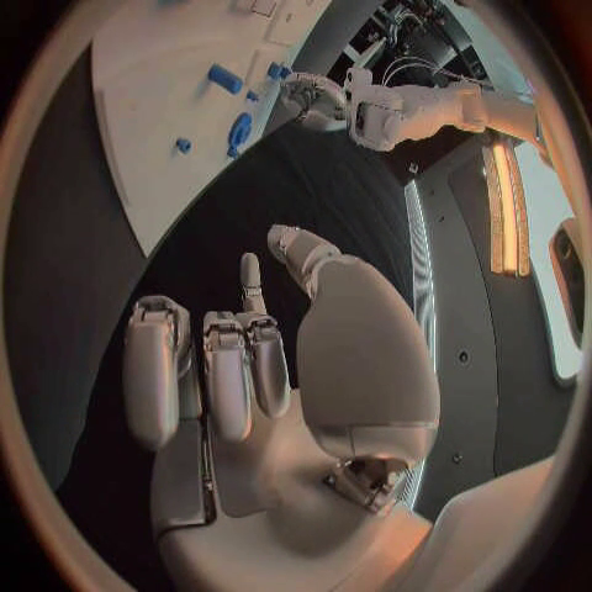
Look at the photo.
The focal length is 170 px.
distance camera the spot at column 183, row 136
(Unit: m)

0.141 m

